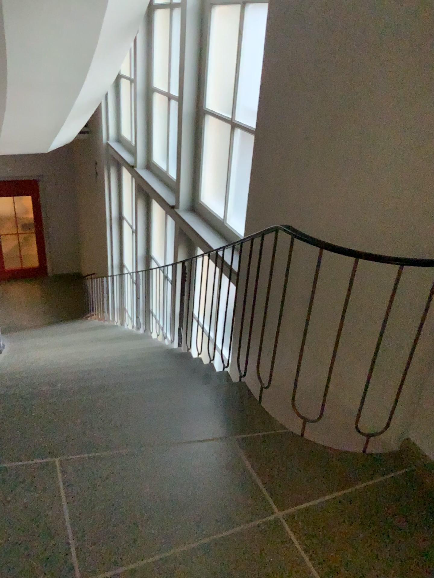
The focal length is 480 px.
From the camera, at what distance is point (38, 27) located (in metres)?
4.01

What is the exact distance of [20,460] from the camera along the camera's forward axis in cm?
192

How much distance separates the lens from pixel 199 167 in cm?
472

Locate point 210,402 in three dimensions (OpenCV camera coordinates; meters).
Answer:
(-0.03, 0.58, 2.33)

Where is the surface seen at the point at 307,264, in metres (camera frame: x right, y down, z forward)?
(0.51, -0.10, 2.70)

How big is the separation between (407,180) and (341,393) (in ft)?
3.68

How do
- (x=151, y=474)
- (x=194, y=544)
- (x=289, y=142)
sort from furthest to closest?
1. (x=289, y=142)
2. (x=151, y=474)
3. (x=194, y=544)

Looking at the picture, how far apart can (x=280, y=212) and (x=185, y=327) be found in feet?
4.86

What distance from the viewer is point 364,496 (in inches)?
74.1

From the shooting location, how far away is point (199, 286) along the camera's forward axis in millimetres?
3838

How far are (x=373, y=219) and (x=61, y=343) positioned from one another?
11.0 ft

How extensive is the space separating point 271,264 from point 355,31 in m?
1.09

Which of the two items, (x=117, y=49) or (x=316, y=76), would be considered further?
(x=117, y=49)

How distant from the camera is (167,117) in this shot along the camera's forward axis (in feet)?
15.7

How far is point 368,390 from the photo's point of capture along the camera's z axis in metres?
2.23

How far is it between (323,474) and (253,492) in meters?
0.31

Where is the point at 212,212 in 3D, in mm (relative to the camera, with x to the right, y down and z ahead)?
(-36, -691, 4734)

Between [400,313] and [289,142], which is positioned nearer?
[400,313]

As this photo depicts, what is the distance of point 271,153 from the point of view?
9.66 feet

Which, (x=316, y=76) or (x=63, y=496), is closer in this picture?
(x=63, y=496)

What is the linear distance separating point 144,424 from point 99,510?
18.2 inches

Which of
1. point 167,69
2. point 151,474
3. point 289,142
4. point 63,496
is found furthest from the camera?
point 167,69

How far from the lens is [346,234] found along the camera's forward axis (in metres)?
2.36
